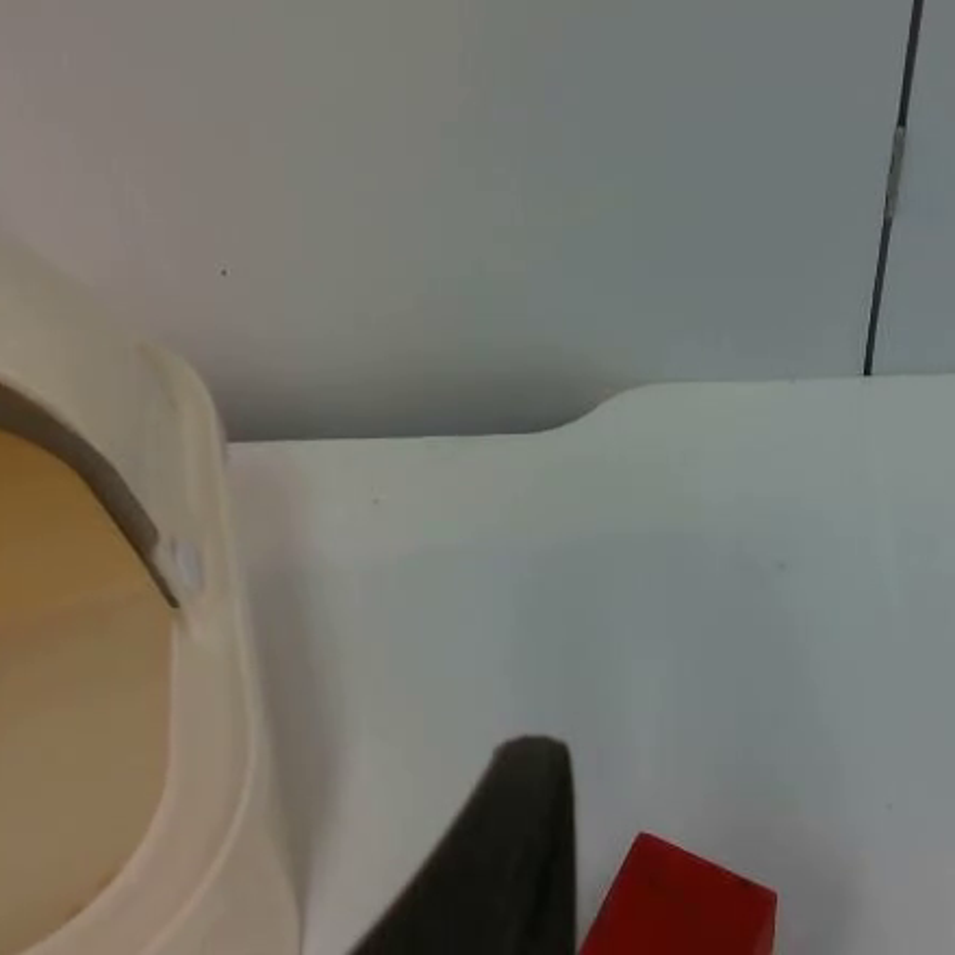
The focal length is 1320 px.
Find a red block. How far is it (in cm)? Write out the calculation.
Location: (676, 914)
Endpoints: (606, 894), (775, 894)
Span in pixels = 775 - 606 = 169 px
True span ~ 5.4 cm
Depth = focal length * true span / span in pixels = 1320 * 5.4 / 169 = 42.2 cm
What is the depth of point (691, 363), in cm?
62.9
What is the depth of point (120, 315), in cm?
60.6
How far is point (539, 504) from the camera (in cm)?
59.5
